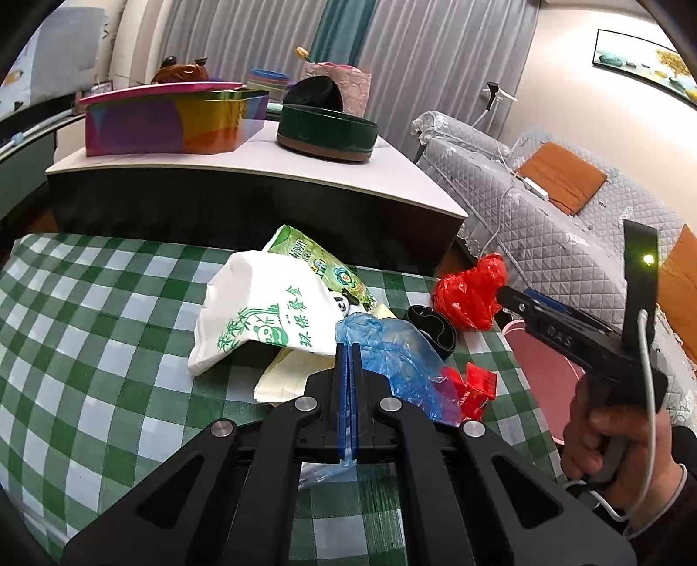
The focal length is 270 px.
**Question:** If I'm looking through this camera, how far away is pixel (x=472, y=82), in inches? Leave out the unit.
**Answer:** 62.2

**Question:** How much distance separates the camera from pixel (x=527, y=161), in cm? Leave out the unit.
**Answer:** 122.3

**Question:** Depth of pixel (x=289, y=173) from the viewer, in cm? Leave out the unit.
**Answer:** 24.9

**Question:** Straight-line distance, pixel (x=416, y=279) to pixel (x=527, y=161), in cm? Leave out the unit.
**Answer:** 151.3

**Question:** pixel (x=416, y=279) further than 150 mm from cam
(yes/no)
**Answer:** Yes.

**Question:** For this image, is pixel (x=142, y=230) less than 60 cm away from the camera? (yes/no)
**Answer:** Yes.

